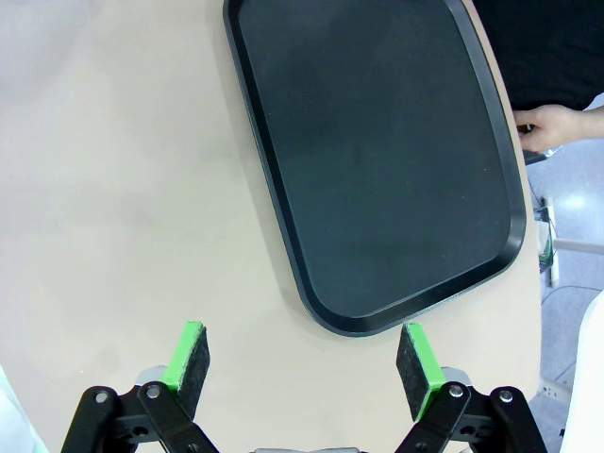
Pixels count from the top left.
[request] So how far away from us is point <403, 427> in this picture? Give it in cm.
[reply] The z-distance from the camera to point <403, 427> is 31.6 centimetres.
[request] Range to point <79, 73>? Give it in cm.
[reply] The camera sees point <79, 73> at a depth of 22.1 centimetres.
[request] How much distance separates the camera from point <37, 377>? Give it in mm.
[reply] Looking through the camera, point <37, 377> is about 225 millimetres away.
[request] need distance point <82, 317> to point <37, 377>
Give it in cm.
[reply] The actual distance between point <82, 317> and point <37, 377> is close to 9.0 centimetres.
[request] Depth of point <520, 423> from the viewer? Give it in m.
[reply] Point <520, 423> lies at roughly 0.070 metres from the camera.
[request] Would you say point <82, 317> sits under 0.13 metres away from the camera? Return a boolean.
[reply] False
